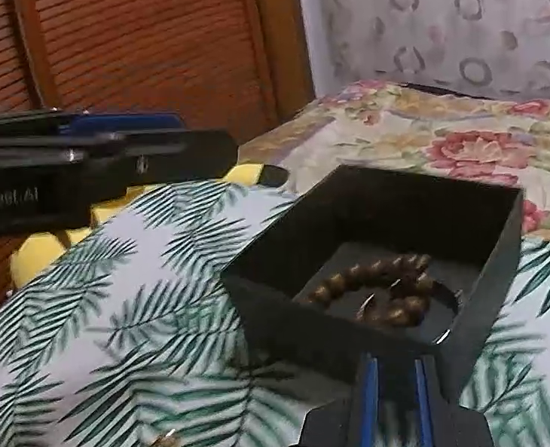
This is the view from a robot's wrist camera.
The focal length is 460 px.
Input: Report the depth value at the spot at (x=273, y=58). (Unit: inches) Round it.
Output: 57
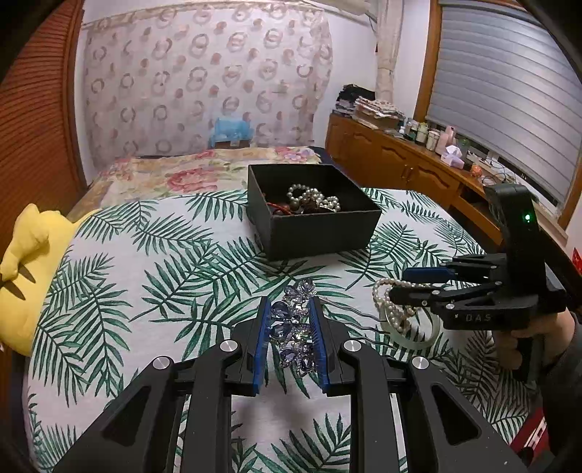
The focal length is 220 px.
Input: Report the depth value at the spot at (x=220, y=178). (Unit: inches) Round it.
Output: 39
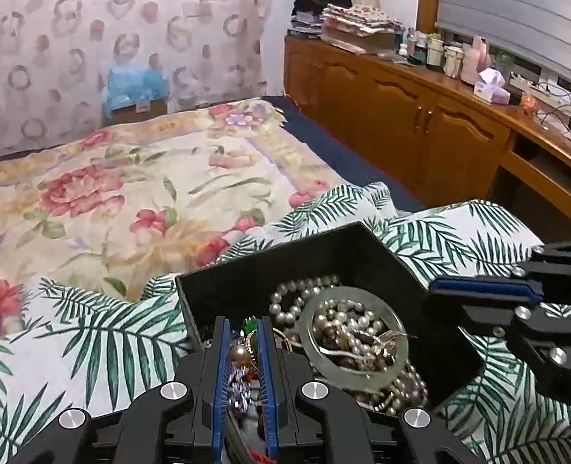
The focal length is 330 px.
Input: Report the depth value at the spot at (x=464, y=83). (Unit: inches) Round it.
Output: 49
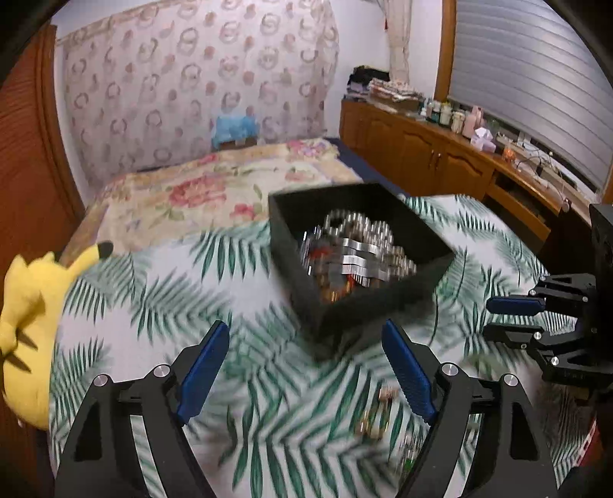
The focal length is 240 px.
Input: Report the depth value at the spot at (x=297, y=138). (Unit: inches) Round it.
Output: 74
